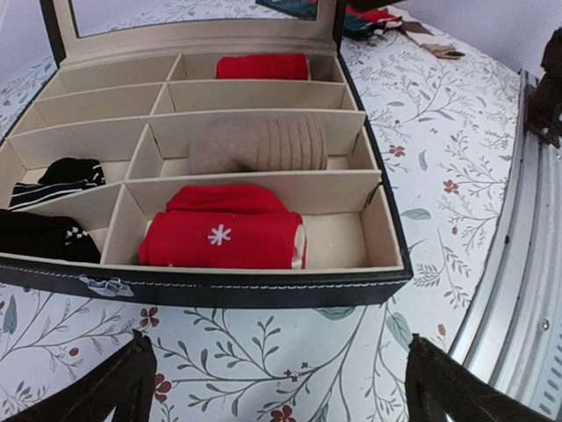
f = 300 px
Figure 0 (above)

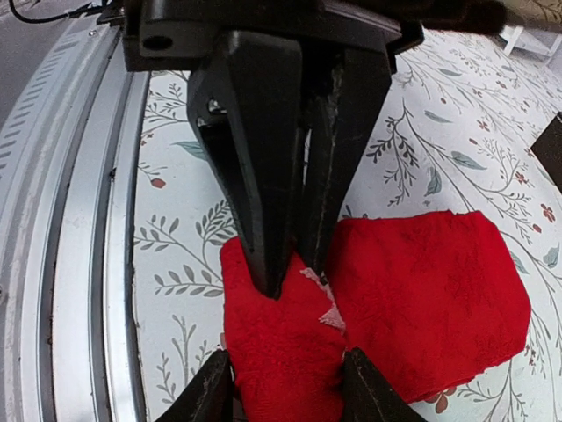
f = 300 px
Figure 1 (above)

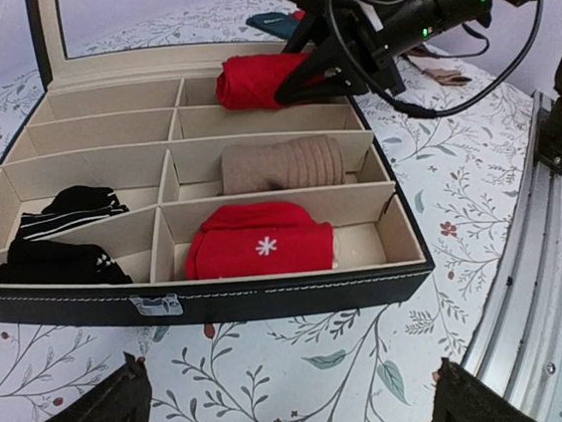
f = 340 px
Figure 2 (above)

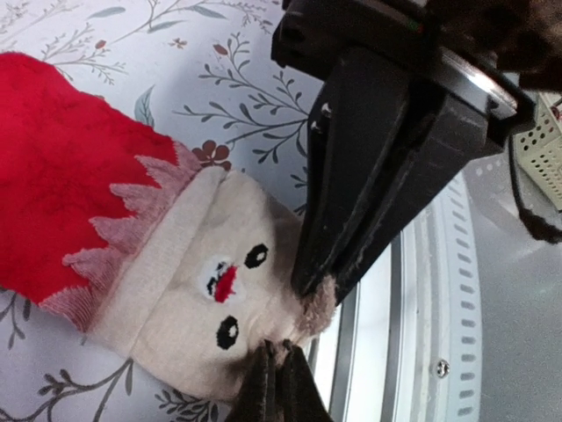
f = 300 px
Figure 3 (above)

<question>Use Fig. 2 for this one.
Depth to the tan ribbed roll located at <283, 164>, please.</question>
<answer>227 millimeters</answer>
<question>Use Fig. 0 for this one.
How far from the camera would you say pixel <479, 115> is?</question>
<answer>325 millimeters</answer>
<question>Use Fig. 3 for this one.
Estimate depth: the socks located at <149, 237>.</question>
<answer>87 millimeters</answer>
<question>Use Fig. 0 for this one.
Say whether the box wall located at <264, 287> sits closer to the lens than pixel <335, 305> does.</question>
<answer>Yes</answer>
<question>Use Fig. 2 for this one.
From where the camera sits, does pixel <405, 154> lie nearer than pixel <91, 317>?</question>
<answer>No</answer>
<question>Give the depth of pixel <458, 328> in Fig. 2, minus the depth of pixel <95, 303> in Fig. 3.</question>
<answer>144 millimeters</answer>
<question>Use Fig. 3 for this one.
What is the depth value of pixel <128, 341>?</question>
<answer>72 millimeters</answer>
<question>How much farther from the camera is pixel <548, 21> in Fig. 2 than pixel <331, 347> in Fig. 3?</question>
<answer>341 millimeters</answer>
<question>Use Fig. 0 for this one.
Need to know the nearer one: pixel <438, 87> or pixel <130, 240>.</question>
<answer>Pixel <130, 240></answer>
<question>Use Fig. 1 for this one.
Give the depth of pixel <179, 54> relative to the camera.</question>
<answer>68 millimeters</answer>
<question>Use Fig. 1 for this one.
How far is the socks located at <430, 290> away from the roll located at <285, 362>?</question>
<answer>74 millimeters</answer>
